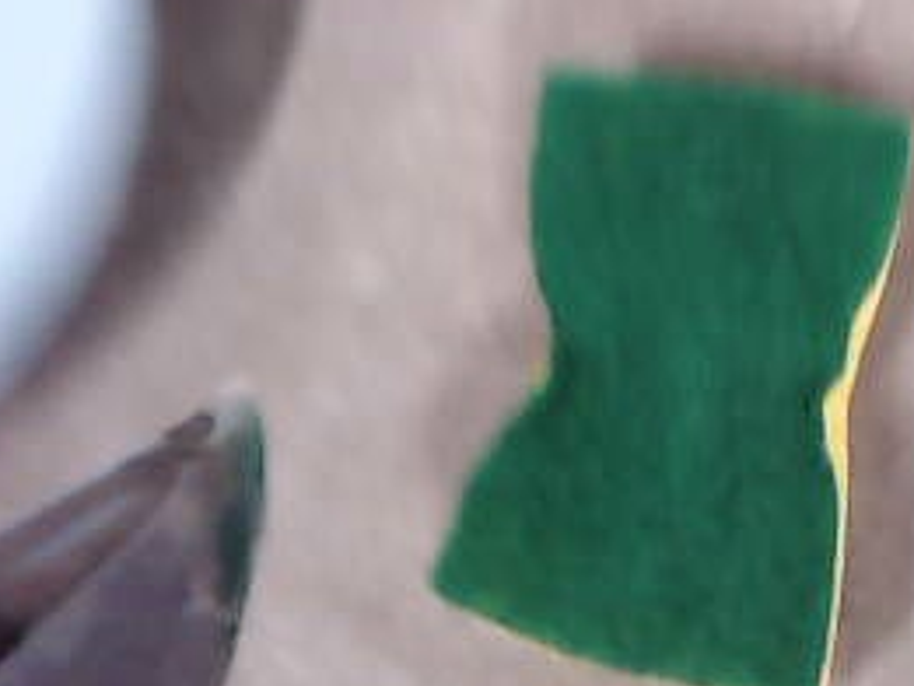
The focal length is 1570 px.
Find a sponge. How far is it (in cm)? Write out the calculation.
Location: (656, 512)
Endpoints: (623, 667), (733, 86)
Size in the image = √((733 - 623)² + (667 - 86)²) = 591 px
Actual size ≈ 9.7 cm
Depth = focal length × actual size / size in the image = 1570 × 9.7 / 591 = 25.8 cm
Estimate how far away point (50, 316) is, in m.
0.320
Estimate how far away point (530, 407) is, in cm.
27.4
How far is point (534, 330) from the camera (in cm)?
30.2
